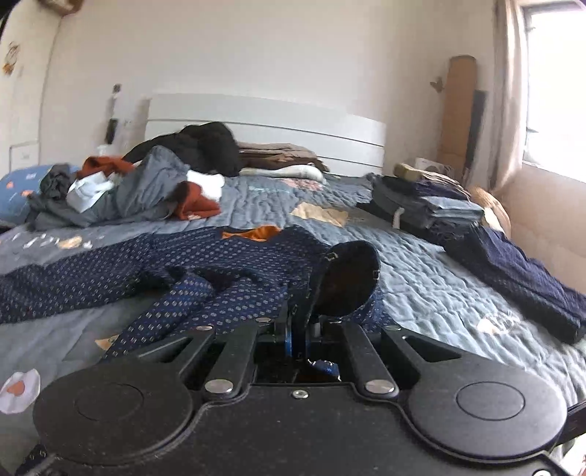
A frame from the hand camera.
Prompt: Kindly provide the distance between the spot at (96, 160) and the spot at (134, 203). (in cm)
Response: Approximately 26.4 cm.

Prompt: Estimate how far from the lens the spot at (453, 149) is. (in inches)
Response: Approximately 70.7 in.

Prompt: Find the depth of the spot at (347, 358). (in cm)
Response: Approximately 7.7 cm.

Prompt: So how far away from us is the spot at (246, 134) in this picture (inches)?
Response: Approximately 65.8 in.

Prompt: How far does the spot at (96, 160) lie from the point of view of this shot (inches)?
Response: Approximately 24.2 in.

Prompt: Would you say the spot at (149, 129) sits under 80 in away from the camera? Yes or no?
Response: Yes.

